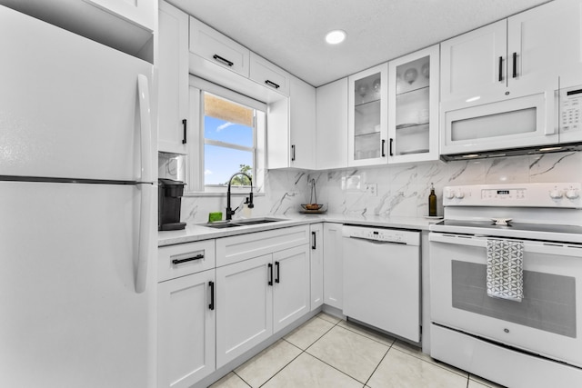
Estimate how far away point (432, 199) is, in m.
2.207
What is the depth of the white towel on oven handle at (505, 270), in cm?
138.9
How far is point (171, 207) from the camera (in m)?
1.535
